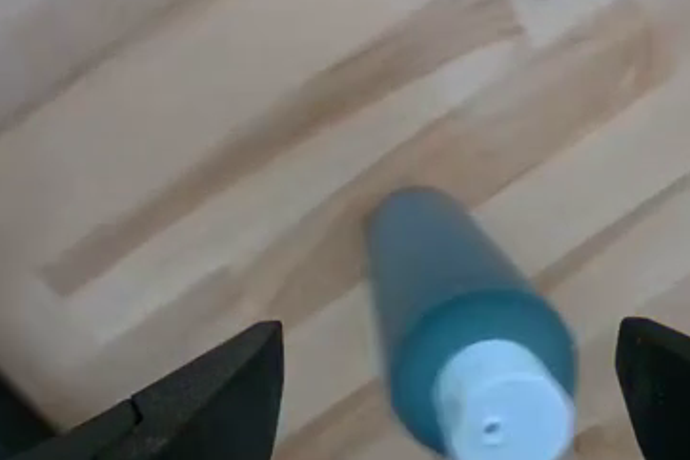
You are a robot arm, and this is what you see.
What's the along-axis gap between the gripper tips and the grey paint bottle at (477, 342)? 3.3 cm
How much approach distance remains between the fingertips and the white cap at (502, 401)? 1.8 cm
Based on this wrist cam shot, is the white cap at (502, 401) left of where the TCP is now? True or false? false
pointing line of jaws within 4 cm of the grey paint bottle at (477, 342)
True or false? true
